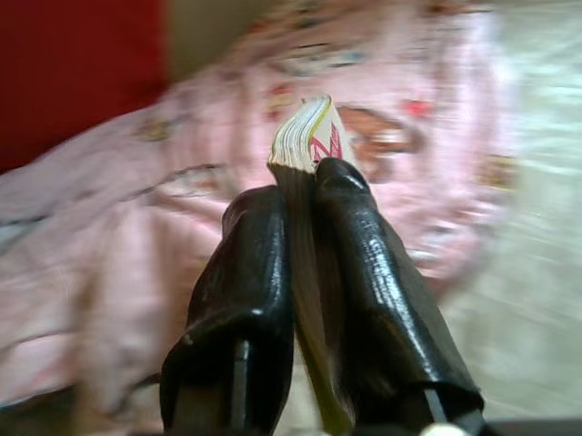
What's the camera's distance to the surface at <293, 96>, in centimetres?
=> Approximately 75.9 cm.
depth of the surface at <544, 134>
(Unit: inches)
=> Approximately 22.2 in.
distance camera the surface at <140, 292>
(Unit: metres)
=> Approximately 0.382 m.
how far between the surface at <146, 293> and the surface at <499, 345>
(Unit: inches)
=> Approximately 14.2 in.
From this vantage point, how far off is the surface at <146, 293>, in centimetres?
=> Approximately 38.2 cm.
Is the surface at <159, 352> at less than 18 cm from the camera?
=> No.
